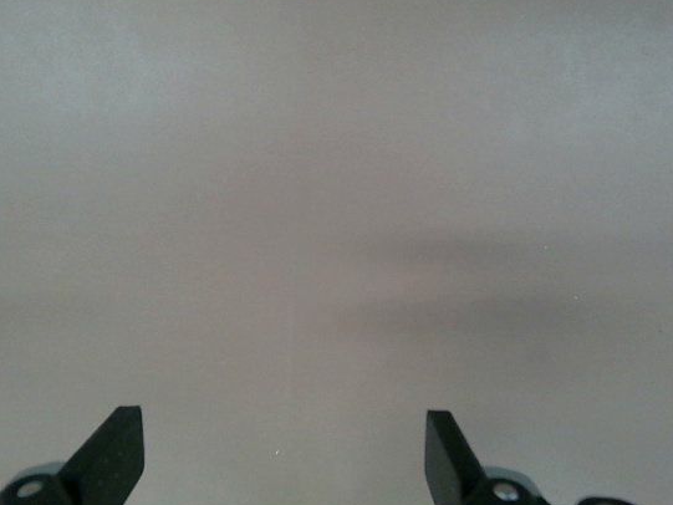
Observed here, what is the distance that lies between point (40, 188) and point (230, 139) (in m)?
0.221

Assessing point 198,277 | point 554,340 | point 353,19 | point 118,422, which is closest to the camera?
point 118,422

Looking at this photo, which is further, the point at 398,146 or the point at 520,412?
the point at 520,412

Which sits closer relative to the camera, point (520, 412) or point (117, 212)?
point (117, 212)

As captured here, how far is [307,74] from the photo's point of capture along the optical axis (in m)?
0.518

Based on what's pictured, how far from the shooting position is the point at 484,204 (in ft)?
1.867

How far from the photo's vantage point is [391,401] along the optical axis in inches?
24.49

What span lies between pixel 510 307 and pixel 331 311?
0.222 meters

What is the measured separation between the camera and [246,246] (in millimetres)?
559

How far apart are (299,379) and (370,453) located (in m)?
0.143

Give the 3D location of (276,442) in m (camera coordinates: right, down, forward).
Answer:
(-0.078, 0.246, 0.624)

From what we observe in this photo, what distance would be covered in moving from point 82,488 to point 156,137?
1.540 ft

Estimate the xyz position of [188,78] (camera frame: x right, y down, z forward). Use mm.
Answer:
(-160, -187, 509)

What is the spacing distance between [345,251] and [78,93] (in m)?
0.341

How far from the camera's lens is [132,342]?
1.892 feet

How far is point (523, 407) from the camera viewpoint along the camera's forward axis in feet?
2.094

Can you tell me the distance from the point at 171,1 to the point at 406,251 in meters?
0.375

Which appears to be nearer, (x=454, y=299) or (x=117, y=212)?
(x=117, y=212)

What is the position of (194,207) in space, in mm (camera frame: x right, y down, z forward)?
(-162, -52, 543)

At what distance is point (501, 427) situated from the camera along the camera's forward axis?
2.110 feet

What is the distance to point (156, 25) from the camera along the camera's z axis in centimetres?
49.4

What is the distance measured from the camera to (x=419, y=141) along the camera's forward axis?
0.545m

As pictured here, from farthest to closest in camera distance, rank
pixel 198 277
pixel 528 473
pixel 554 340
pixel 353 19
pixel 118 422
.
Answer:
pixel 528 473
pixel 554 340
pixel 198 277
pixel 353 19
pixel 118 422
